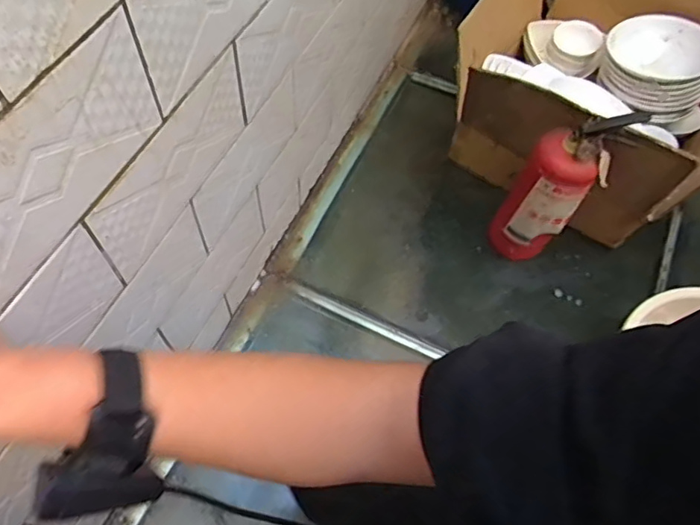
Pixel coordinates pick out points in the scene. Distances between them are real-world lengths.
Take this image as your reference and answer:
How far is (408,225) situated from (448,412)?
87.2cm

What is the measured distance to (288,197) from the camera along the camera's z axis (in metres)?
1.08

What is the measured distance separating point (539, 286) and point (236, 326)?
1.996 ft

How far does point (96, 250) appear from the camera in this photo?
55.0 cm

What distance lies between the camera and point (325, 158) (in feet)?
3.94

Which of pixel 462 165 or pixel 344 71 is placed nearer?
pixel 344 71

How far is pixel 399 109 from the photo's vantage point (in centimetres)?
135.9

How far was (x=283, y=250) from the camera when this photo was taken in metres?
1.12

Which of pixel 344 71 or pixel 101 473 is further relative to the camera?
pixel 344 71

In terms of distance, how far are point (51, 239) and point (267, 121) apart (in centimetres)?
43.4

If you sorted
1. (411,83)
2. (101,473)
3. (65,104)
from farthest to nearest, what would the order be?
1. (411,83)
2. (65,104)
3. (101,473)

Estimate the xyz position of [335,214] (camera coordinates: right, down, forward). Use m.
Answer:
(-0.034, -0.106, 1.207)

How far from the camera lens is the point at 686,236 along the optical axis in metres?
1.24

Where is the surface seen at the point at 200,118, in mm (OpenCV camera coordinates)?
(-180, -173, 646)

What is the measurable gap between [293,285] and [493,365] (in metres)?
0.79

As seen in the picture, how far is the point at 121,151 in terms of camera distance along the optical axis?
528mm

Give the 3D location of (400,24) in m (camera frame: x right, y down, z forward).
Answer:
(0.121, -0.579, 1.346)

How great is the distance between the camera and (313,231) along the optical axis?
117.1 centimetres

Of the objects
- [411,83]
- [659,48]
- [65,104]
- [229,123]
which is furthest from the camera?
[411,83]

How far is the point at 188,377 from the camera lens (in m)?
0.31

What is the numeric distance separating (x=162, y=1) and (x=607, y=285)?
985mm

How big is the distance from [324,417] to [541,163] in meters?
0.72

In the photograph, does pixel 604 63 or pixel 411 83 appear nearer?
pixel 604 63
